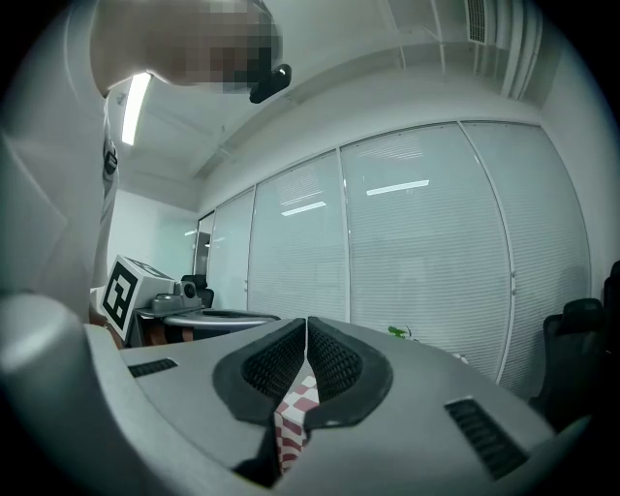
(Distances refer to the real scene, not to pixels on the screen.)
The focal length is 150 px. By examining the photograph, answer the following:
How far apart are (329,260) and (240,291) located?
3.600 feet

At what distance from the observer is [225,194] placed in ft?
6.76

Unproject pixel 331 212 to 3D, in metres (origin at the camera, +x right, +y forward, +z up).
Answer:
(0.165, 1.116, 0.249)

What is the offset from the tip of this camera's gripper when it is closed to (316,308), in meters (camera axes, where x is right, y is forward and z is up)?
(0.051, 0.943, -0.429)

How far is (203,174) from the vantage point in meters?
2.72

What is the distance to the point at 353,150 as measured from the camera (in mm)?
1118

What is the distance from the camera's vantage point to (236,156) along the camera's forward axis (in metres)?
2.14

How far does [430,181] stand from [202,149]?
322.6cm

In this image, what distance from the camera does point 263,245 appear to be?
1.42m

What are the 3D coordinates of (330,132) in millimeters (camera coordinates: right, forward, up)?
(203, 1245, 1124)

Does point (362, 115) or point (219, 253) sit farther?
point (219, 253)

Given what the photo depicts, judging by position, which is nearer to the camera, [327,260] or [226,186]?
[327,260]

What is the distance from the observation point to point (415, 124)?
0.83 meters

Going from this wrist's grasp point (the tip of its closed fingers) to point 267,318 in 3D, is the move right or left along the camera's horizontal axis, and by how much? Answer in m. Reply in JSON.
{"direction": "left", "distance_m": 0.034}

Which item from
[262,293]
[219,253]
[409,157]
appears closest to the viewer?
[409,157]

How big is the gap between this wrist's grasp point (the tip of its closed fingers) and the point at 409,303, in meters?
0.94

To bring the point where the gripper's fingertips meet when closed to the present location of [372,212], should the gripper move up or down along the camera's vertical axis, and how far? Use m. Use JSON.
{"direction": "up", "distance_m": 0.277}

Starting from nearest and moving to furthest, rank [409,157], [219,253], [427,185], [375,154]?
[427,185] < [409,157] < [375,154] < [219,253]

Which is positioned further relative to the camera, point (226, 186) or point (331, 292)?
point (226, 186)

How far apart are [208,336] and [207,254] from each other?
8.859 feet

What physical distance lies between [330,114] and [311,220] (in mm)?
1250

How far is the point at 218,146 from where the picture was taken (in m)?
1.96

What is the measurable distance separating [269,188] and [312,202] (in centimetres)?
62.9

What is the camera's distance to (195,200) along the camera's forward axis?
8.612 feet

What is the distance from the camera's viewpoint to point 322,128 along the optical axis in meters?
1.31

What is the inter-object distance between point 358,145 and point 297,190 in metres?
0.68

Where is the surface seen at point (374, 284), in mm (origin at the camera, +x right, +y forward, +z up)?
(414, 888, -258)
